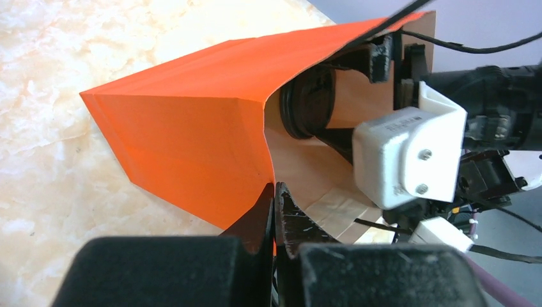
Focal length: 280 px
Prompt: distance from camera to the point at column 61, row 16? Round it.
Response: Approximately 39 cm.

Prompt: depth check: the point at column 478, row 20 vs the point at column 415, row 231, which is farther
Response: the point at column 478, row 20

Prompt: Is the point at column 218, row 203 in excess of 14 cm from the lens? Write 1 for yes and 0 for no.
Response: 1

